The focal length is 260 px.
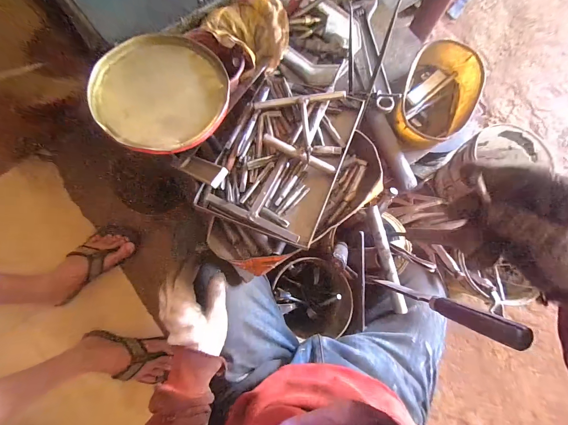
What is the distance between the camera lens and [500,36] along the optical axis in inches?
33.72

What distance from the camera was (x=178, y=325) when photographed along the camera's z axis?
367 millimetres

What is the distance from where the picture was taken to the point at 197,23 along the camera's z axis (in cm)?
41.9

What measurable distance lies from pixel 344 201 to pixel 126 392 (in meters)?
0.85

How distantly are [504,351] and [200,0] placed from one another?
1036 mm

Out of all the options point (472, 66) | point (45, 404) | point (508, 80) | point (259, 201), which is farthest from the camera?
point (508, 80)

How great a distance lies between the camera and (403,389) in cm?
42.9

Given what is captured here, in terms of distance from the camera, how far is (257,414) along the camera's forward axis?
329 mm

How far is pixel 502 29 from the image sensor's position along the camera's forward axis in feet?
2.83

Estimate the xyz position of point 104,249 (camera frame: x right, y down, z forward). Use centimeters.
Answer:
(-44.1, 9.1, 65.5)

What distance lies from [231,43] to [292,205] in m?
0.28

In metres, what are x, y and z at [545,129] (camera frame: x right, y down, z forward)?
(0.828, -0.263, 0.814)

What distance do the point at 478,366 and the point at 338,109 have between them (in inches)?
30.28

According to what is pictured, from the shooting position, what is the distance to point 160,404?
13.33 inches

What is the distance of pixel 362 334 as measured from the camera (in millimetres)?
496

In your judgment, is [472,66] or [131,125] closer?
[131,125]

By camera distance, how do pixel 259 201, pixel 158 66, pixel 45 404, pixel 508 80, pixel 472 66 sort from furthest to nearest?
pixel 508 80 > pixel 45 404 > pixel 472 66 > pixel 158 66 > pixel 259 201

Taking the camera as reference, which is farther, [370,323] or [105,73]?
[370,323]

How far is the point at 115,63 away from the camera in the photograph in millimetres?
382

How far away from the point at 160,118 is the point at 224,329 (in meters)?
0.33

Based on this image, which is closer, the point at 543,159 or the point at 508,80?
the point at 543,159

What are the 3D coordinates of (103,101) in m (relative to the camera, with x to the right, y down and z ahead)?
(-0.247, -0.153, 0.366)

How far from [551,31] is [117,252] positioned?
1490 mm
